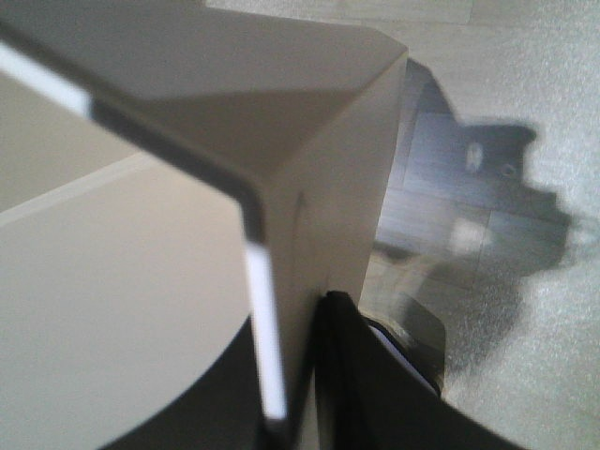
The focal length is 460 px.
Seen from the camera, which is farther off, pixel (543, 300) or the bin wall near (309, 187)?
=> I think pixel (543, 300).
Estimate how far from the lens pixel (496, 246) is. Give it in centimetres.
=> The depth is 68.9 centimetres.
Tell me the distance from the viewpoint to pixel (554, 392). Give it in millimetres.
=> Maybe 682 millimetres.
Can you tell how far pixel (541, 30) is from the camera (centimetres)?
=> Looks like 63.6 centimetres.
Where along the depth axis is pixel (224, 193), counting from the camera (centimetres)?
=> 7.6 centimetres, roughly.
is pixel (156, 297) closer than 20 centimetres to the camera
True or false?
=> False.
